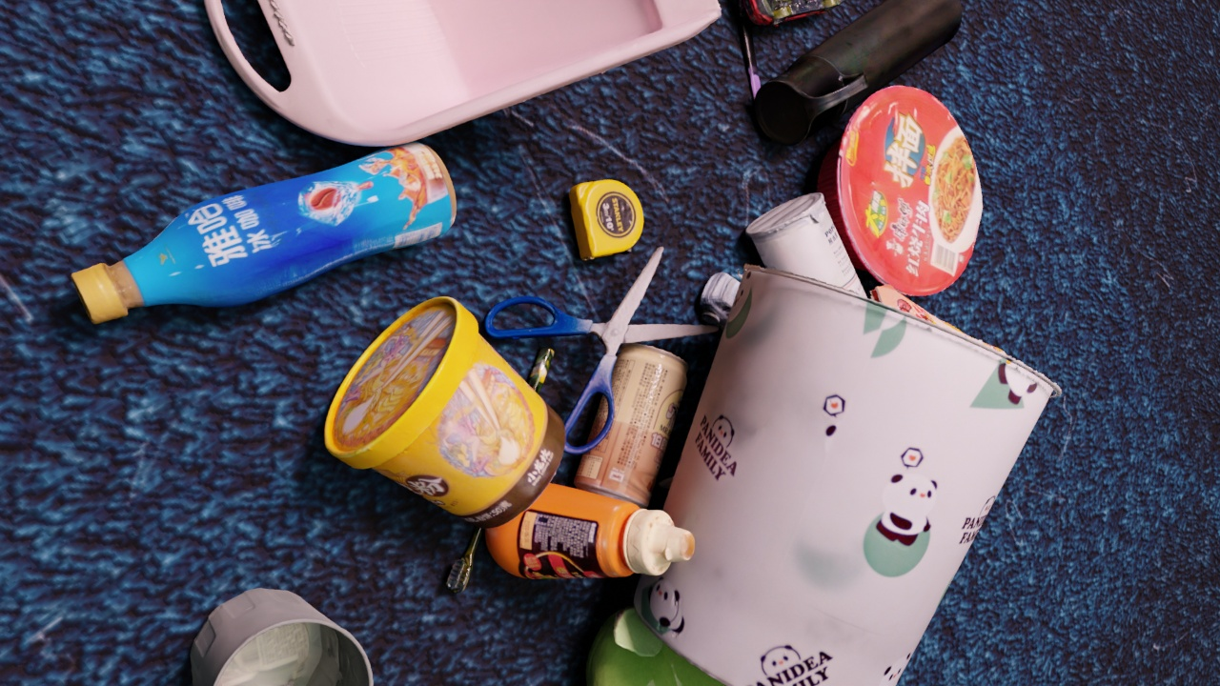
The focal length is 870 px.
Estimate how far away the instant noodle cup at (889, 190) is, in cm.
81.9
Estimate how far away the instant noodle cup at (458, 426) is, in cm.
55.9
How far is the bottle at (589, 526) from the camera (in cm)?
58.1
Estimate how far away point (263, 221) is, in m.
0.495
